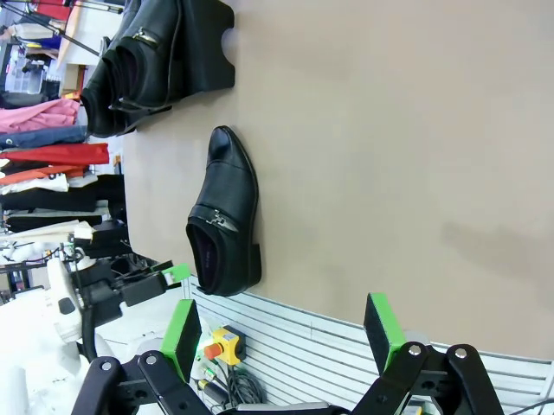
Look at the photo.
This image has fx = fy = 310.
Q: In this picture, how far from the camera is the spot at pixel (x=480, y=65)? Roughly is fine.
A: I'd say 0.25 m.
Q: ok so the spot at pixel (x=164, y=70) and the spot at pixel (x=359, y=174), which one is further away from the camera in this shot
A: The spot at pixel (x=164, y=70) is the farther one.
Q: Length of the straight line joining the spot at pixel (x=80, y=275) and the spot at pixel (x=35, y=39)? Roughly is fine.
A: I'd say 4.50 m.
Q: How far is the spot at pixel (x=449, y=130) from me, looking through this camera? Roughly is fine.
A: Roughly 0.29 m.
